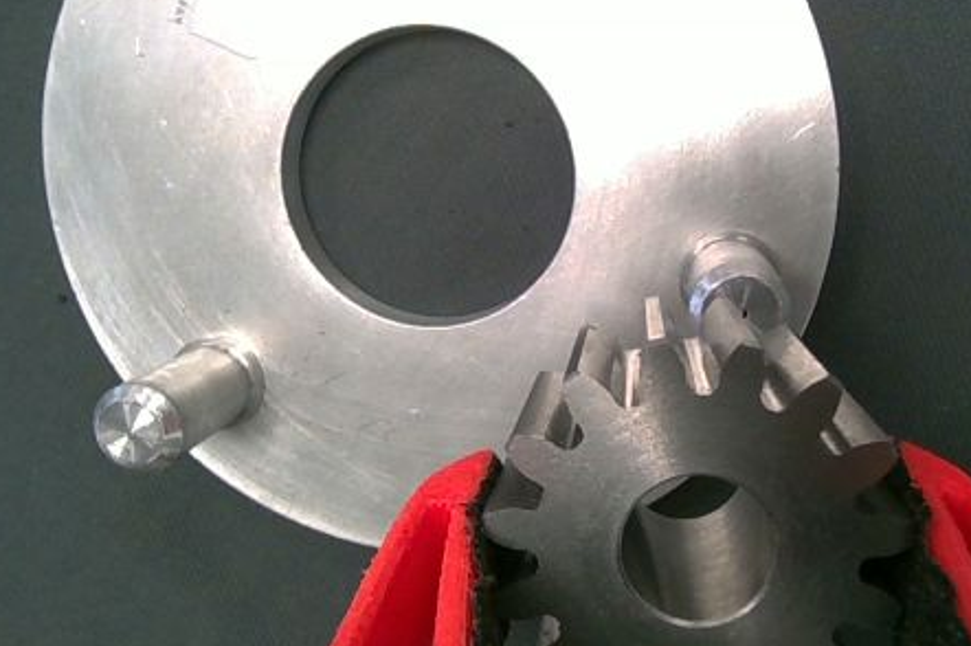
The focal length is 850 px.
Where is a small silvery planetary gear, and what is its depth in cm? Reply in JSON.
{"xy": [690, 524], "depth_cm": 9.6}
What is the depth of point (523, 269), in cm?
15.0
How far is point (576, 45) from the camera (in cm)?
13.8
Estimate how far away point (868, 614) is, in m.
0.080
